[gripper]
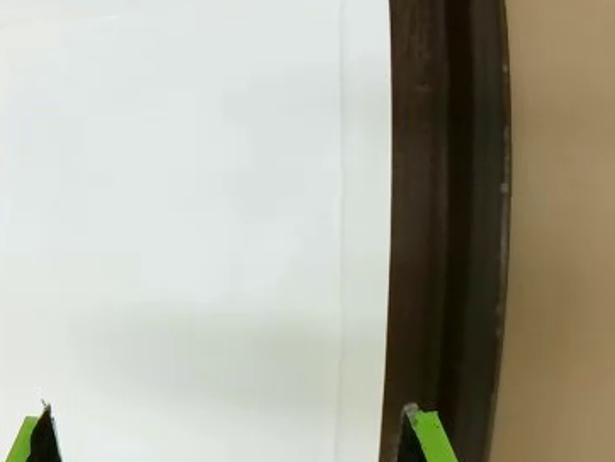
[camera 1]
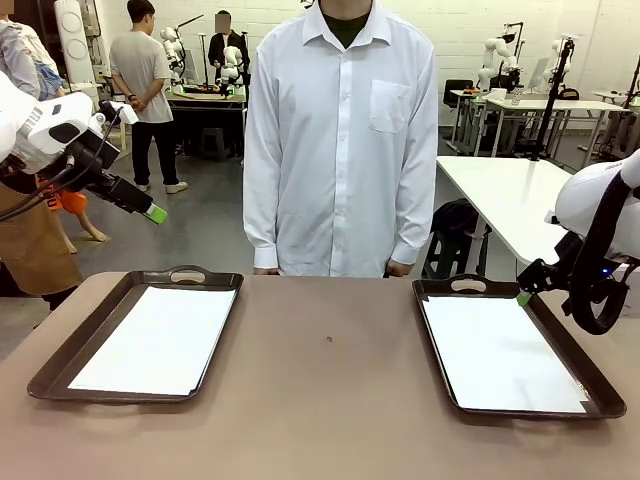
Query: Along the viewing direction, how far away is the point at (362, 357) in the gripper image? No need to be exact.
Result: Approximately 232 millimetres
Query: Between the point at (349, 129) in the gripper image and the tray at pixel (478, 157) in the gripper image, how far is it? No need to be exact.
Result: Approximately 49 millimetres
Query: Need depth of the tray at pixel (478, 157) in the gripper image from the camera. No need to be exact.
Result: Approximately 213 millimetres
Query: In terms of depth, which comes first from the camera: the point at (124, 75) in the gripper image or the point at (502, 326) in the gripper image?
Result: The point at (502, 326) in the gripper image
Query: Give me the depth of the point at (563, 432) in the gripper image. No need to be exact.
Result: Approximately 230 millimetres
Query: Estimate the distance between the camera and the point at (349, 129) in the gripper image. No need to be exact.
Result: Approximately 227 millimetres
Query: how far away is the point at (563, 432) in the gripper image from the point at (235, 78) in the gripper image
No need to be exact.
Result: Approximately 194 millimetres
